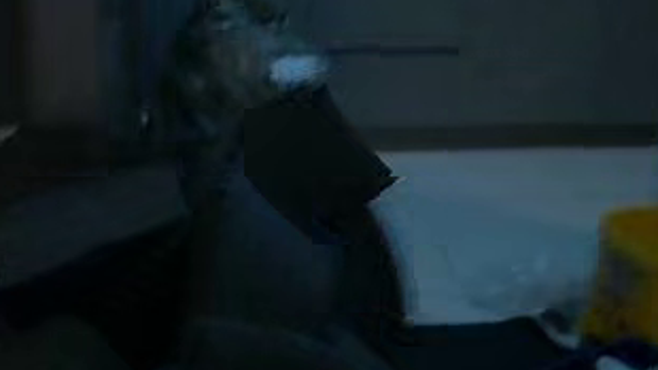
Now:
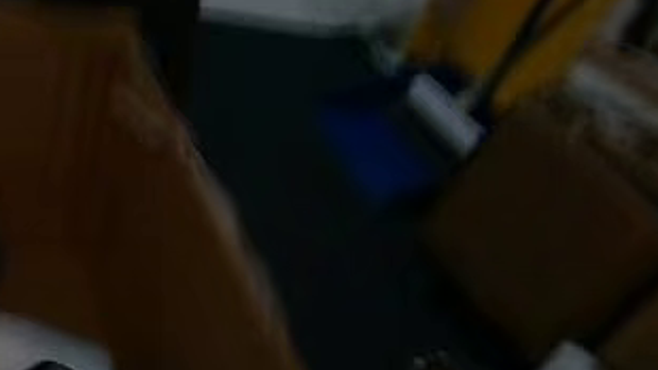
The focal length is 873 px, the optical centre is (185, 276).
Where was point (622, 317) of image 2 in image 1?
out of view
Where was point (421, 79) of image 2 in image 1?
[605, 361]
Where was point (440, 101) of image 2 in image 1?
out of view
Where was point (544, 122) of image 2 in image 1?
out of view
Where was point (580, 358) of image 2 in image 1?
out of view
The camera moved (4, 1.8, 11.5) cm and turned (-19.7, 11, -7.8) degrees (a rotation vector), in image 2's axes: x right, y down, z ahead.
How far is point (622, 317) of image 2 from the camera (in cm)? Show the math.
In image 1: out of view, so can't triangulate
Depth ≈ 100.6 cm
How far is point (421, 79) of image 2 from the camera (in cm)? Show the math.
In image 1: (605, 361)
Lens distortion: small
Corrected for the turn = (605, 361) rotated by (19.7, -11, 7.8) degrees = (424, 104)
Parallax in y = 104 − 79 = 25 px
Pixels from centre = 104 − 276 = -172 px
Depth = (focal length × move down − pixels from centre × move ahead) ÷ parallax = (873 × 1.8 − (-172) × 11.5) ÷ 25 = (1571.4 − (-1978)) ÷ 25 = 3549.4 ÷ 25 = 142.0 cm
